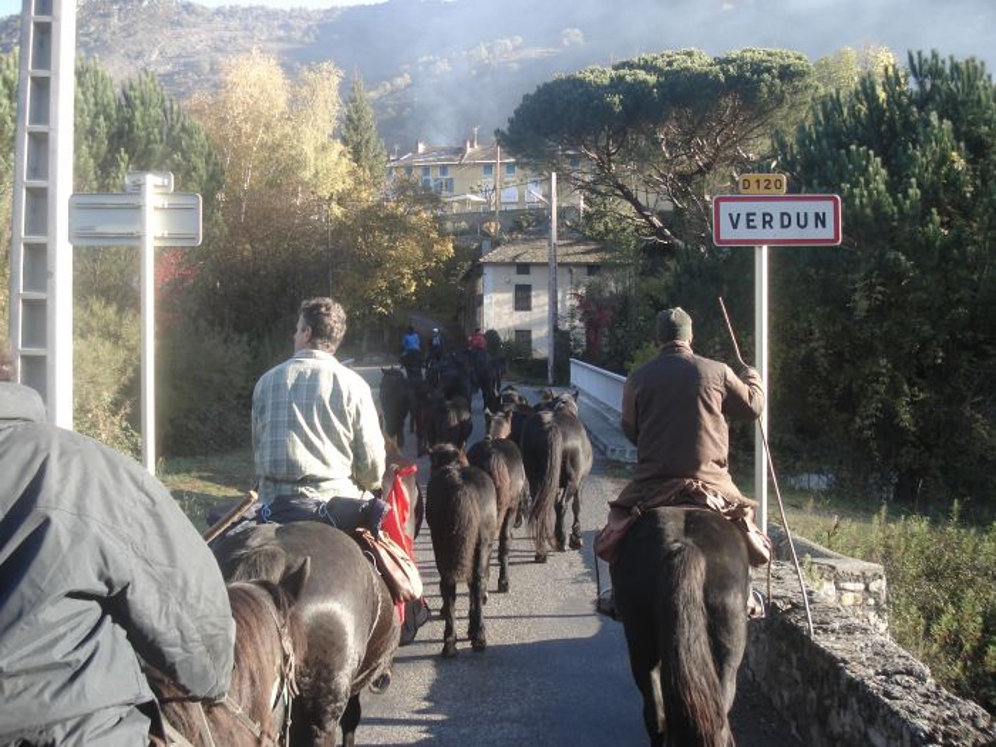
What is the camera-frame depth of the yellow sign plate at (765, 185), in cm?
726.2
